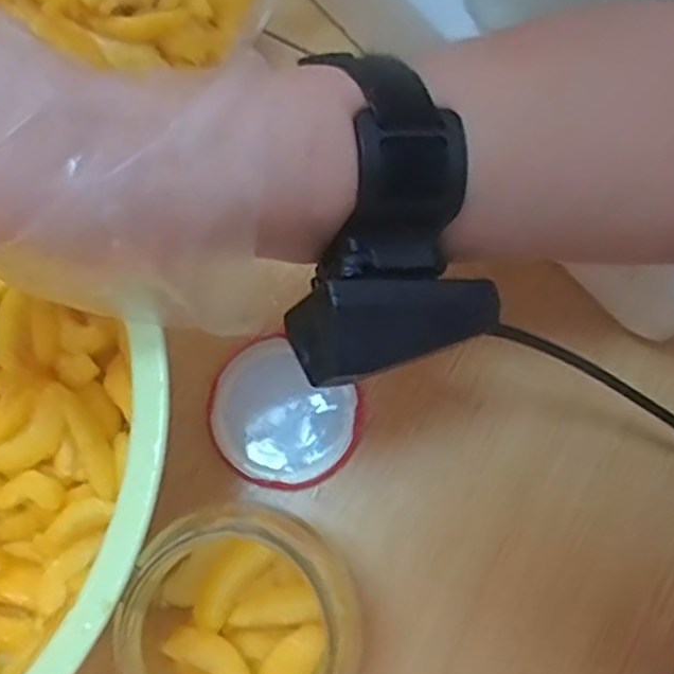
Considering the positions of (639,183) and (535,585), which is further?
(535,585)

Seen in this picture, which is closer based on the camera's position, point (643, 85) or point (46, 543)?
point (643, 85)

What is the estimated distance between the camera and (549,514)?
366mm

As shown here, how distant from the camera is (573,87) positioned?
27.0cm

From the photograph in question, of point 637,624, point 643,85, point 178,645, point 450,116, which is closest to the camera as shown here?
point 450,116

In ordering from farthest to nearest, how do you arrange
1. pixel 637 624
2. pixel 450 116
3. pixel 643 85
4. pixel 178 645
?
pixel 637 624, pixel 178 645, pixel 643 85, pixel 450 116

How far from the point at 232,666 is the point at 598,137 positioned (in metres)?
0.240

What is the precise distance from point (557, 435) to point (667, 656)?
0.103m

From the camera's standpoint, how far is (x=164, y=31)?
1.201ft

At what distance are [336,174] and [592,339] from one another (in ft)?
0.659

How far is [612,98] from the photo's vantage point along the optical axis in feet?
0.887

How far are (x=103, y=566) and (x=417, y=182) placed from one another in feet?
0.494

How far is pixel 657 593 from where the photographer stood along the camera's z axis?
0.355 m

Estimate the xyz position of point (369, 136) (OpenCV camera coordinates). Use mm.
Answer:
(10, -61, 231)

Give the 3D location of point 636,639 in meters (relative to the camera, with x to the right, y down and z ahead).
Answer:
(0.131, 0.132, 0.353)

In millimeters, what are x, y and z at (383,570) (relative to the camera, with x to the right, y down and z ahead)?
(21, 107, 363)

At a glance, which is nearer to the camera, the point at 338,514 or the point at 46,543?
the point at 46,543

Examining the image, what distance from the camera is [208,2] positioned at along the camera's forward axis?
1.227 feet

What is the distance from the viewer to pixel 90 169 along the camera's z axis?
190 mm

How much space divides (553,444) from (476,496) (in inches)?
1.69

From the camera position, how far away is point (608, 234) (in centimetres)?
29.2

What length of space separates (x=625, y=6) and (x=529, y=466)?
20.1 cm

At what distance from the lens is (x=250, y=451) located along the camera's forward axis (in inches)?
14.31
